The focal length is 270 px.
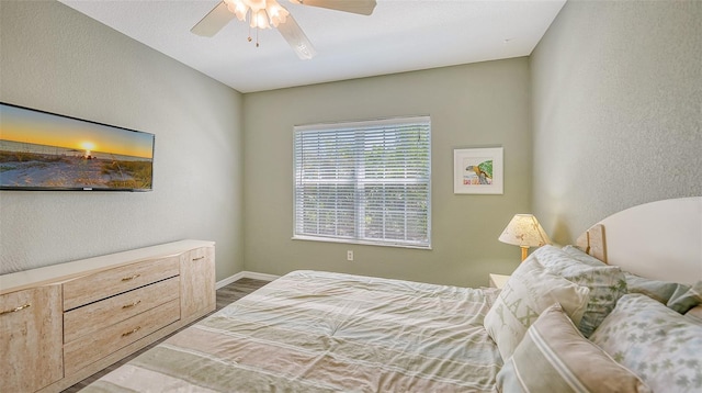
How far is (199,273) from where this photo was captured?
9.15 ft

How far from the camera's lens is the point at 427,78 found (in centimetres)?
319

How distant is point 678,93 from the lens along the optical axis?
1.10 metres

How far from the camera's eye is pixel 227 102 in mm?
3746

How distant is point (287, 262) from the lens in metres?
3.82

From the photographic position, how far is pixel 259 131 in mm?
3949

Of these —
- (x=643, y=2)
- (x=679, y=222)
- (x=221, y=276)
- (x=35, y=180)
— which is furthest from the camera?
(x=221, y=276)

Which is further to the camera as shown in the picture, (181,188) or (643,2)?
(181,188)

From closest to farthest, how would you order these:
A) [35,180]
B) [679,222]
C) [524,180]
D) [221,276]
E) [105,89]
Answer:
[679,222] → [35,180] → [105,89] → [524,180] → [221,276]

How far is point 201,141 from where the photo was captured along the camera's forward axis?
3.37 metres

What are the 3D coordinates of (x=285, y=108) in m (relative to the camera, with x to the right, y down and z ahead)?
(-0.90, -1.22, 3.80)

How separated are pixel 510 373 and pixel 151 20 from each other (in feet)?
10.8

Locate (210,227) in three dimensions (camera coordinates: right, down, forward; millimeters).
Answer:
(-1795, 398, 3500)

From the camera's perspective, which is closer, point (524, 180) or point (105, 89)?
point (105, 89)

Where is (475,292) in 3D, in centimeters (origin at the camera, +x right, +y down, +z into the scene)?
(83, 64, 184)

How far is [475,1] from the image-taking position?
6.79 ft

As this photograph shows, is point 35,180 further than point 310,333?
Yes

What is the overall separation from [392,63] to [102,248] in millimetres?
3312

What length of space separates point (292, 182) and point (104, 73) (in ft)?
7.00

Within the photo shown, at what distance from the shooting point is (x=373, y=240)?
3.46 meters

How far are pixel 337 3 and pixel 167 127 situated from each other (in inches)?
94.6

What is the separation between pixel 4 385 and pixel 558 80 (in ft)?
13.7

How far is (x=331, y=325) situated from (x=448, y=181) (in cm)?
227
